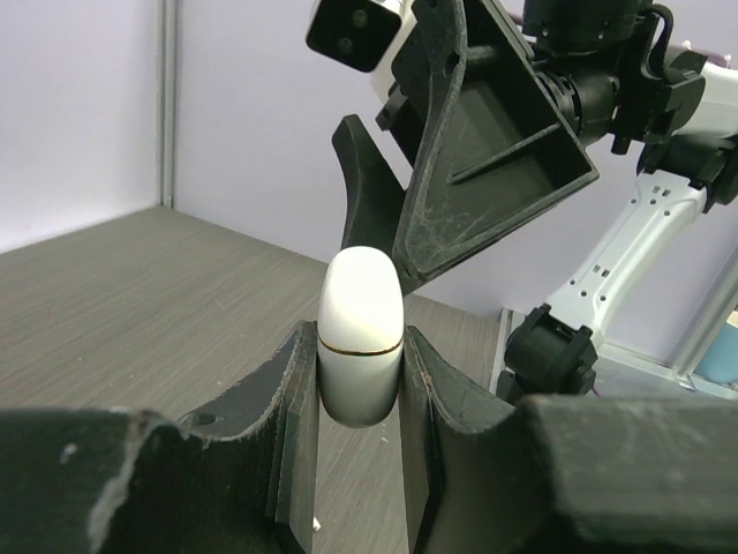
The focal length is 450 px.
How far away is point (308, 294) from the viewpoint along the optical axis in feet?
2.36

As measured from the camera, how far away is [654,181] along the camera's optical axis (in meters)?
0.46

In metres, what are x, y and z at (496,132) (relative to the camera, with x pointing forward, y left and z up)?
(0.167, -0.047, 0.054)

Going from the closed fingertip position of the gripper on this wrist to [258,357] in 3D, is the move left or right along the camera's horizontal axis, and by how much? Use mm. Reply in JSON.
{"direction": "left", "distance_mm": 133}

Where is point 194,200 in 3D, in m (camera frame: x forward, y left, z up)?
(0.936, 0.365, 0.164)

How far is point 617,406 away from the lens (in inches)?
1.37

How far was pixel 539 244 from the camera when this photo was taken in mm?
748

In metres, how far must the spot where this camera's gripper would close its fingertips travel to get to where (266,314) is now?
0.52

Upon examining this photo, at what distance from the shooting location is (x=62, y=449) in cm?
3.2

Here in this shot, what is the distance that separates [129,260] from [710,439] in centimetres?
78.1

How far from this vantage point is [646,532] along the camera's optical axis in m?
0.03

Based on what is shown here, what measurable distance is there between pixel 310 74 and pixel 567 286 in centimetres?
55.2

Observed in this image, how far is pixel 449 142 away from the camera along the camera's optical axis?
0.514ft

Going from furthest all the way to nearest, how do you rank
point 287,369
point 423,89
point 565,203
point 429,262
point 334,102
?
1. point 334,102
2. point 565,203
3. point 423,89
4. point 429,262
5. point 287,369

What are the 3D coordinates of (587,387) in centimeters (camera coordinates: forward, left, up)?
(45.5, -22.0, -10.9)

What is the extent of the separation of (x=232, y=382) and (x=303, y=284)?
268 mm

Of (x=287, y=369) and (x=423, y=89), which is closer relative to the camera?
(x=287, y=369)

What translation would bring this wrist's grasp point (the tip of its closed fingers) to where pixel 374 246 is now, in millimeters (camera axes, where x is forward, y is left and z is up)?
(63, -5, 34)

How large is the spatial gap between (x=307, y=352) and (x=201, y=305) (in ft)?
1.85

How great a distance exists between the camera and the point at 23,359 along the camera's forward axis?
1.550ft

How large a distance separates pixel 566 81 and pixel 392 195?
10.4 cm

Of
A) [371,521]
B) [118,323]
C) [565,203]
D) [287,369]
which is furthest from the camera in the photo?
[565,203]

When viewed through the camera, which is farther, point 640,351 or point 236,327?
point 640,351

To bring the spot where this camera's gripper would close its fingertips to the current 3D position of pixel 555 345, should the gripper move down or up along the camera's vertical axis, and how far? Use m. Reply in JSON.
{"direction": "down", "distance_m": 0.048}

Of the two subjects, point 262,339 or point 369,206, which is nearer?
point 369,206

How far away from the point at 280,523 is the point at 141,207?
96.0 cm

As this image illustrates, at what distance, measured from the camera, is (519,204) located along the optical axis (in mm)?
158
